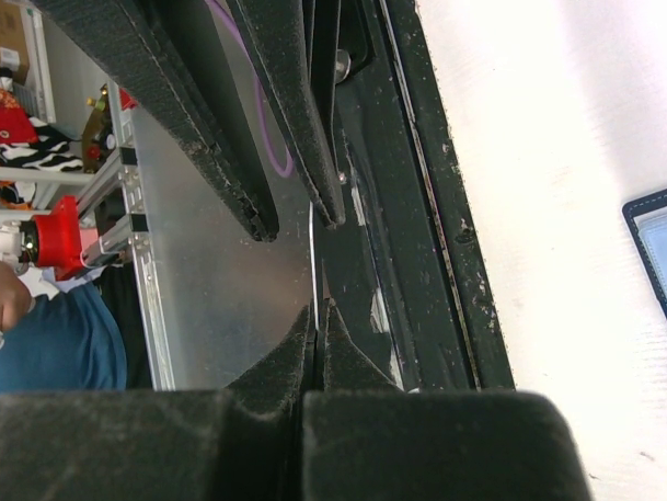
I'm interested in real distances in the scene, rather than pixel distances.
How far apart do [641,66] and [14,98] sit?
84.63 inches

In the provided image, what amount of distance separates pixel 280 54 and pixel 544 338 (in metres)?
0.267

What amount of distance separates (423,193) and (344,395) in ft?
1.070

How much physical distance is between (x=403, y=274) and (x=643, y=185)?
179mm

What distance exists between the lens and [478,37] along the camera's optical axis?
0.307 metres

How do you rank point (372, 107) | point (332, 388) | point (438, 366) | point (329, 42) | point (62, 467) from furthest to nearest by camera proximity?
point (372, 107), point (438, 366), point (329, 42), point (332, 388), point (62, 467)

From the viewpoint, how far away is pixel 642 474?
248 mm

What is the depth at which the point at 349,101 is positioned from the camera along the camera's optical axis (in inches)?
15.48

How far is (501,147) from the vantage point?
0.980 feet

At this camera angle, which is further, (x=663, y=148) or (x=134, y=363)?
(x=134, y=363)

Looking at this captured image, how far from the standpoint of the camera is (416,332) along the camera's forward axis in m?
0.356

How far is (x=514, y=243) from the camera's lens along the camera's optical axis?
0.968 ft

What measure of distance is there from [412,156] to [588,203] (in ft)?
0.453

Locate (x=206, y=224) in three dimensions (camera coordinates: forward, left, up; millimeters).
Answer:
(582, 171, 35)

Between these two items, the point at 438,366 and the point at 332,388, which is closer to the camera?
the point at 332,388

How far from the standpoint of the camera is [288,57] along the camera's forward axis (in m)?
0.089

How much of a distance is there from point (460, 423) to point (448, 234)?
1.027 feet

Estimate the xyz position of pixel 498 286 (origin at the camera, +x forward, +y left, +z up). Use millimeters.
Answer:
(304, -118, -26)

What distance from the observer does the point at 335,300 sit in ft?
1.359

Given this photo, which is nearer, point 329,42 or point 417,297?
point 329,42

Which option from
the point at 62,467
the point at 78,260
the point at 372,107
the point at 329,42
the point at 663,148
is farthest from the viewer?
the point at 78,260

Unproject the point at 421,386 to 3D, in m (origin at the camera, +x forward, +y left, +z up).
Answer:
(0.355, -0.073, -0.113)

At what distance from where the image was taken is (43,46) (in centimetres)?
191.6
